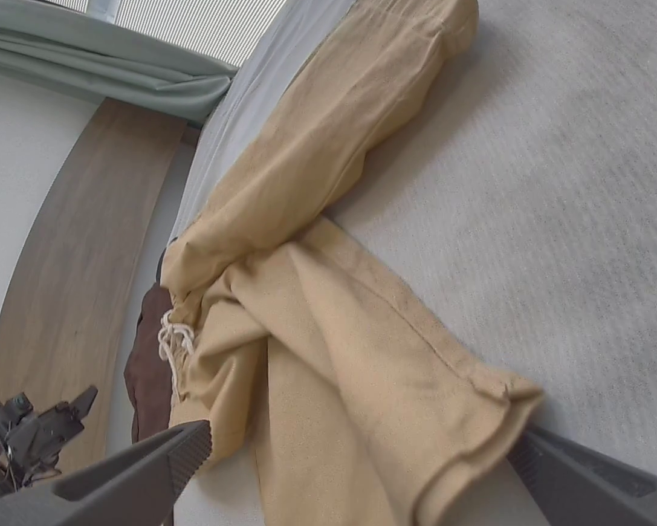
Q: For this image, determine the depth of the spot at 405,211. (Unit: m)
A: 0.135
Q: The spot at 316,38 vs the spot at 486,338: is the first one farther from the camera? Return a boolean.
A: true
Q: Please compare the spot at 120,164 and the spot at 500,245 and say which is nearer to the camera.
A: spot at 500,245
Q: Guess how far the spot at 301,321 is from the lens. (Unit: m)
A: 0.160
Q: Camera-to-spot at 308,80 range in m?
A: 0.257
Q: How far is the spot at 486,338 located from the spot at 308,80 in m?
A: 0.259
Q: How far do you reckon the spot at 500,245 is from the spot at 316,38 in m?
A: 0.381
